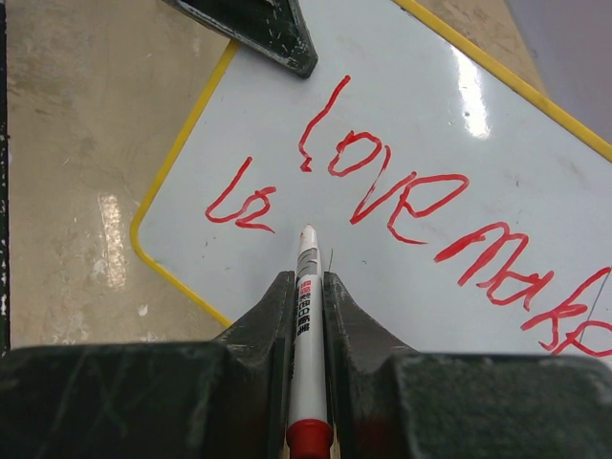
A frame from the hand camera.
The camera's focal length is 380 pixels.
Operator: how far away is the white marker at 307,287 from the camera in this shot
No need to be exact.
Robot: 13 cm from the camera.
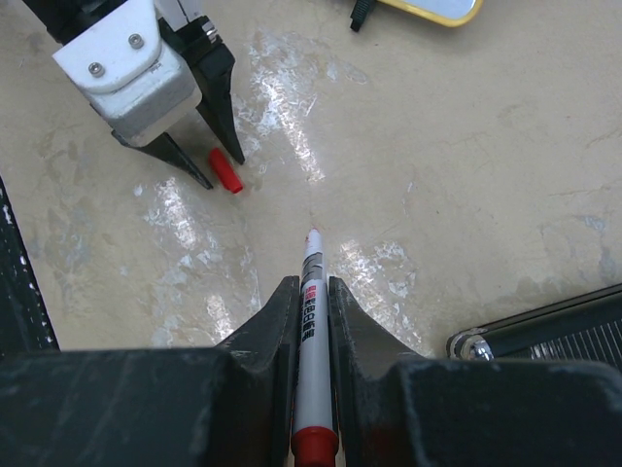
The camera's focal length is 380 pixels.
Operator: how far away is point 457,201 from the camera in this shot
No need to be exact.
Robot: 33 cm from the camera.
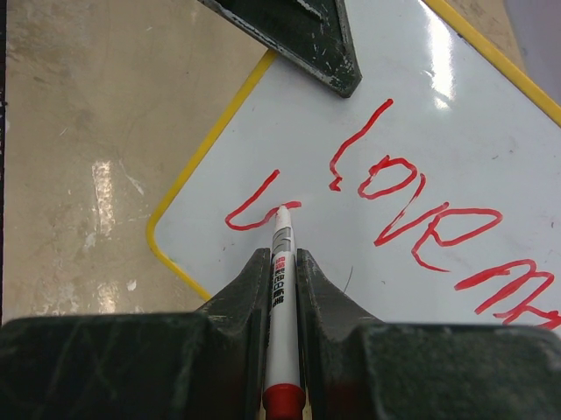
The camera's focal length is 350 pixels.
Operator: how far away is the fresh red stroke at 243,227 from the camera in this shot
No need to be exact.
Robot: 19 cm from the camera.
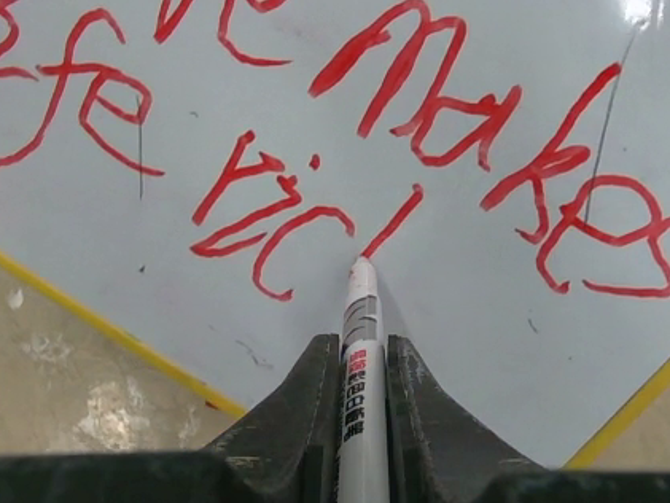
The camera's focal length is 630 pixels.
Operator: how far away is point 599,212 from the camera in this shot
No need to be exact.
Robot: 17 cm from the camera.
